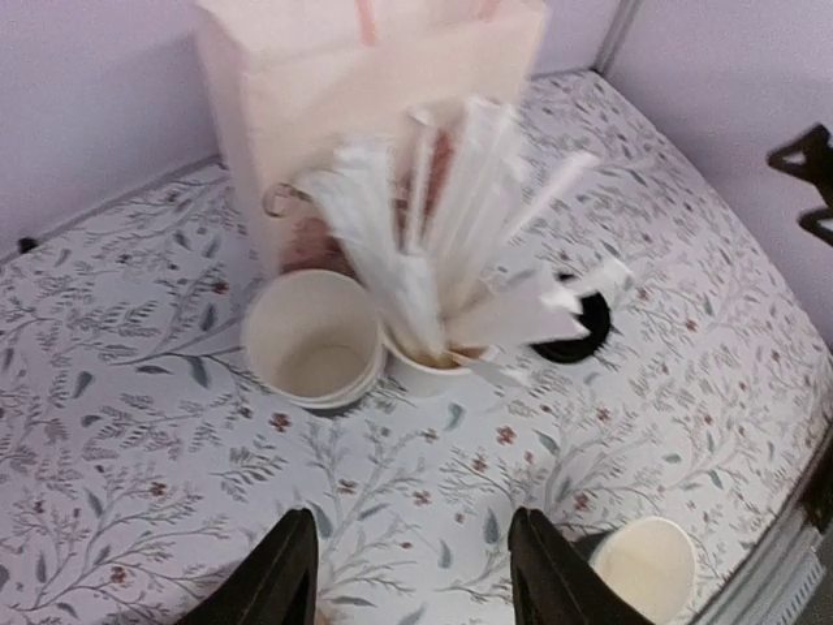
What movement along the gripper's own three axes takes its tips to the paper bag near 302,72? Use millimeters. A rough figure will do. Roughly 51mm to the left, 107mm up and 147mm forward.
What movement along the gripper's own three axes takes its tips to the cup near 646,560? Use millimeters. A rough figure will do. Roughly 180mm to the right, 208mm down and 100mm forward.
